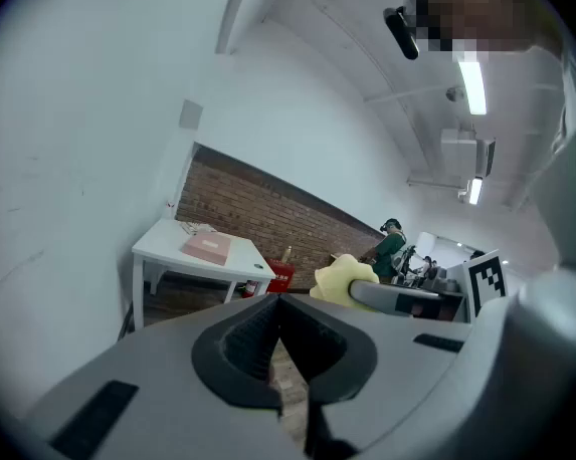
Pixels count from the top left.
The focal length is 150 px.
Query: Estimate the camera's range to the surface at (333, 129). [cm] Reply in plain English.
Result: The surface at (333, 129) sits 155.9 centimetres from the camera.
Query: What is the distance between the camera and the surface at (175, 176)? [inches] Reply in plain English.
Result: The surface at (175, 176) is at a depth of 36.2 inches.
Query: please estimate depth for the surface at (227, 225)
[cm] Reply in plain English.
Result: The surface at (227, 225) is at a depth of 143.2 centimetres.
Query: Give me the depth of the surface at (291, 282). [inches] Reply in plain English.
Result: From the lens, the surface at (291, 282) is about 83.0 inches away.
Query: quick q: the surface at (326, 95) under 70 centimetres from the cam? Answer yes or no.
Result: No
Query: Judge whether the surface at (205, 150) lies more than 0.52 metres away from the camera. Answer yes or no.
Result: Yes
